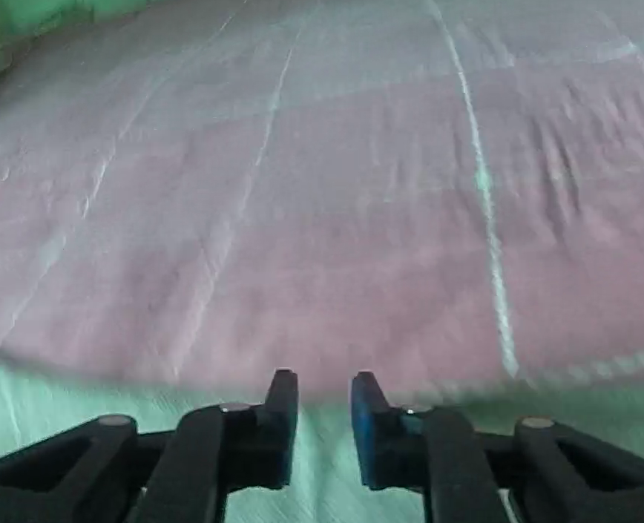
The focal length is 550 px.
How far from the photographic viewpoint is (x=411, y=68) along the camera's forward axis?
0.430 meters

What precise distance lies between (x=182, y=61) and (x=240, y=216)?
14.97 inches

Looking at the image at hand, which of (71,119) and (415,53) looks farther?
(71,119)

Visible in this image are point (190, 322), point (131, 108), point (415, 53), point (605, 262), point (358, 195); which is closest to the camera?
point (605, 262)

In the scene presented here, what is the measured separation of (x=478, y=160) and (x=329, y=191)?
0.088 metres

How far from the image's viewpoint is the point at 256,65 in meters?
0.529

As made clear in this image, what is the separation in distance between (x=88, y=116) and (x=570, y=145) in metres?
0.485

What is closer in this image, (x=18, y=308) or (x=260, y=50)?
(x=18, y=308)

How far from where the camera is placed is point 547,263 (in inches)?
9.04

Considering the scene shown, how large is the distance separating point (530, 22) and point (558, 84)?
148mm

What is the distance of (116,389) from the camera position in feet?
0.765

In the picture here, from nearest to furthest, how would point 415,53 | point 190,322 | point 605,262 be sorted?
1. point 605,262
2. point 190,322
3. point 415,53

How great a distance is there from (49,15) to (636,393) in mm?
2113

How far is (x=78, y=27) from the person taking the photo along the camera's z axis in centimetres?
113.0

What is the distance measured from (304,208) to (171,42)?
529 mm

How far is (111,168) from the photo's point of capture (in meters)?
0.433

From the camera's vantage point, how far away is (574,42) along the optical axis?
15.89 inches

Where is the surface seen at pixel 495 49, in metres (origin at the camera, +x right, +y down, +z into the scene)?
(0.145, -0.177, 0.425)

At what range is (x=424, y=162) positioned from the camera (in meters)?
0.317

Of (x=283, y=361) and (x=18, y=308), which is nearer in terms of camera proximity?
(x=283, y=361)

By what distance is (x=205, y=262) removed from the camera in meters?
0.299

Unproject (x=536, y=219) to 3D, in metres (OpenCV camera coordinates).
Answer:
(0.103, -0.020, 0.254)

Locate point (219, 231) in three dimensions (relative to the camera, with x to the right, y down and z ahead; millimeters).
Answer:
(-59, -17, 318)
